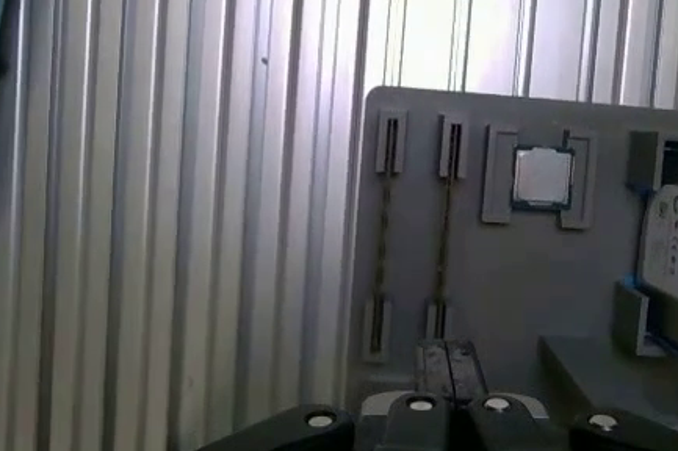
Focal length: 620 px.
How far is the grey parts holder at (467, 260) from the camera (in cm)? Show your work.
True size ≈ 17.0 cm
Edge pixels: (356, 243), (634, 264)
Size in the image = √((634 − 356)² + (264 − 243)²) = 279 px
Distance from the camera = focal length × true size ÷ size in the image = 620 × 17.0 ÷ 279 = 37.8 cm
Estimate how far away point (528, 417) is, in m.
0.108
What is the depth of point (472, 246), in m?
0.373
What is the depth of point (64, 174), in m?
0.369
